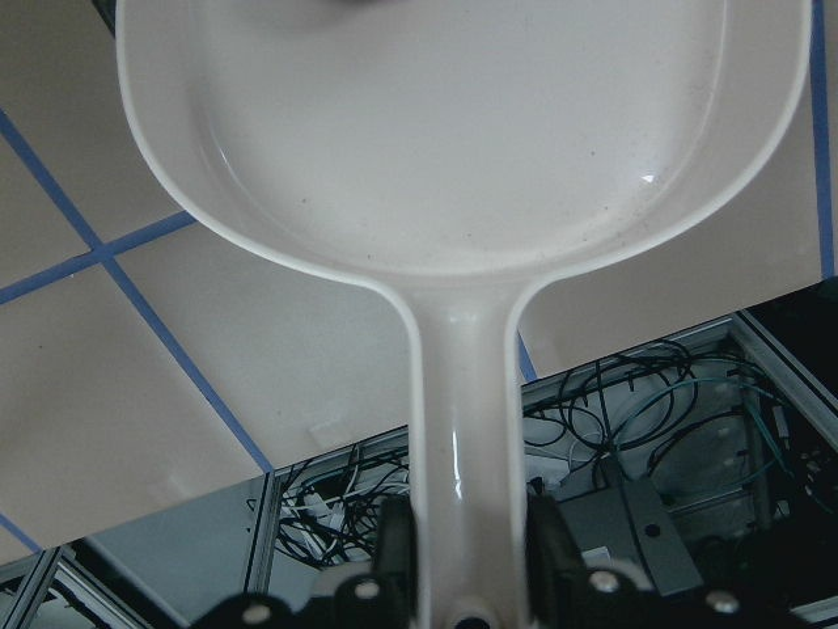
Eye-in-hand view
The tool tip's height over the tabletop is 11.6 inches.
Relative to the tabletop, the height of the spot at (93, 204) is 0.0 inches.
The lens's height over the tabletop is 15.6 inches.
